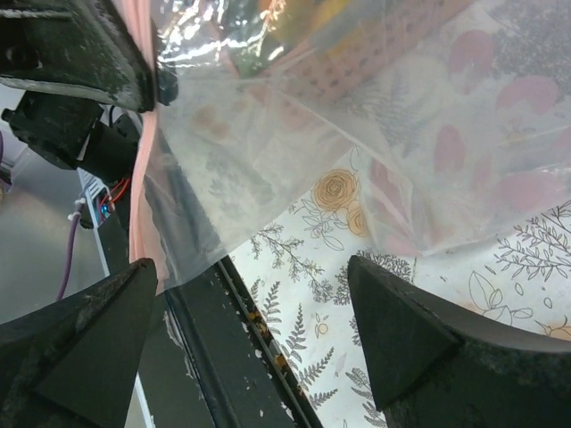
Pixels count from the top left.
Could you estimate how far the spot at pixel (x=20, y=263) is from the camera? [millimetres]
548 mm
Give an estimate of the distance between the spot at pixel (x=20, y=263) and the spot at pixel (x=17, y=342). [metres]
0.602 m
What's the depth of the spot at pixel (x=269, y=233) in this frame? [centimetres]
35.2 cm
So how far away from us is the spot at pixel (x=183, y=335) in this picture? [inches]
13.8 in
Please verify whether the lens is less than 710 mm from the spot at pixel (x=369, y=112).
yes
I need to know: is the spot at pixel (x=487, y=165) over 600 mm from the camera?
no
